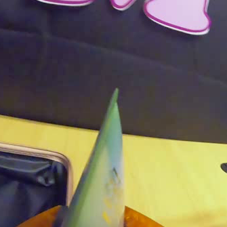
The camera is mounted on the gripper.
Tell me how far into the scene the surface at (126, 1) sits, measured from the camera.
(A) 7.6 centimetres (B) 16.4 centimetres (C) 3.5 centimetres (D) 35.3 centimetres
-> D
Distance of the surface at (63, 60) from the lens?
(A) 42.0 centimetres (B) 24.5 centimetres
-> A
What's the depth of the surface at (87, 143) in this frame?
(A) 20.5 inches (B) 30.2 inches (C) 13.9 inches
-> A
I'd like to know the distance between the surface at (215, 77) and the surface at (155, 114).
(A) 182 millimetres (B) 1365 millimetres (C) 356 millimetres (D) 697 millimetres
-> A
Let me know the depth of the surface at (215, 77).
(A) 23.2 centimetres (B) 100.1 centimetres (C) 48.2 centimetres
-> C
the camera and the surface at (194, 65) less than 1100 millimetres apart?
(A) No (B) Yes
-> B
